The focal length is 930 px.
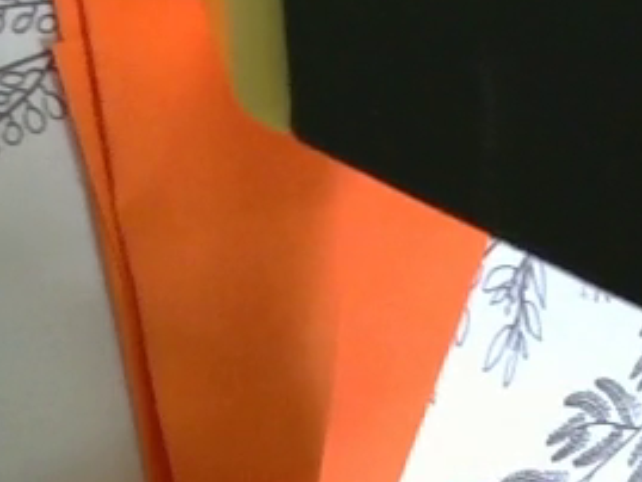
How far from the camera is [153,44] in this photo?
9.2 cm

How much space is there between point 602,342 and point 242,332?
7.6 centimetres

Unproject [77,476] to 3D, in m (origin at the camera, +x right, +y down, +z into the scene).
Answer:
(-0.022, 0.021, 0.092)

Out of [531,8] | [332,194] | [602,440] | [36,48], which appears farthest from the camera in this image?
[602,440]

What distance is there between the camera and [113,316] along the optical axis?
9.3 cm

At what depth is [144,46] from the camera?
0.301 ft

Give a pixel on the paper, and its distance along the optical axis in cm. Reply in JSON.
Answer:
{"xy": [220, 285], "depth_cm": 9.9}

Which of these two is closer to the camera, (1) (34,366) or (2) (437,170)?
(2) (437,170)

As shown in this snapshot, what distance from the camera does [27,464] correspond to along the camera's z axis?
3.48 inches

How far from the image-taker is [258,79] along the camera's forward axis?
65 mm

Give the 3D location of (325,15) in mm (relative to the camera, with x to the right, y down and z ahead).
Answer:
(0, -15, 60)

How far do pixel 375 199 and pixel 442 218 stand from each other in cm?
1.2

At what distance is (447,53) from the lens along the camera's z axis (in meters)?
0.055

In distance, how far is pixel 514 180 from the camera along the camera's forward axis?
5.4 cm

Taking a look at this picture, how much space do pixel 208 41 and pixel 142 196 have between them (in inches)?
0.67

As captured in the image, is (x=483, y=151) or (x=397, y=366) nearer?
(x=483, y=151)

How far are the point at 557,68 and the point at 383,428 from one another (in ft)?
0.243

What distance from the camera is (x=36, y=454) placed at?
0.292ft
